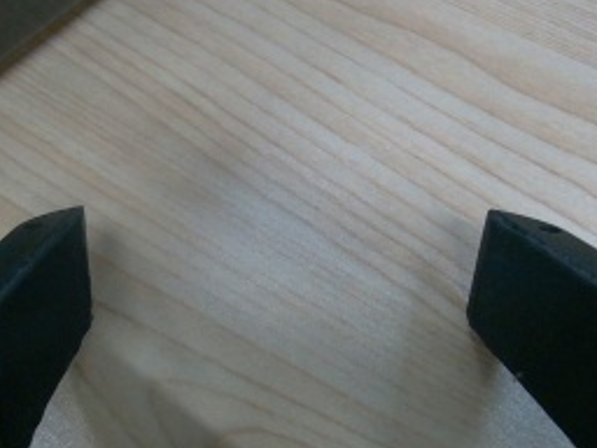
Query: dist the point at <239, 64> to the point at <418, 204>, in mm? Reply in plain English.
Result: About 58 millimetres apart.
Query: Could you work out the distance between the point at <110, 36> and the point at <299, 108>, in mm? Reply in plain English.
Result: My estimate is 56 millimetres.
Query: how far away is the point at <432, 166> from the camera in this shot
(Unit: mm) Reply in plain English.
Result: About 124 millimetres.
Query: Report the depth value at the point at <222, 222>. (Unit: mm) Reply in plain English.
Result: About 110 millimetres from the camera.
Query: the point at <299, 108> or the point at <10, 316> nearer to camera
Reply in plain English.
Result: The point at <10, 316> is closest.
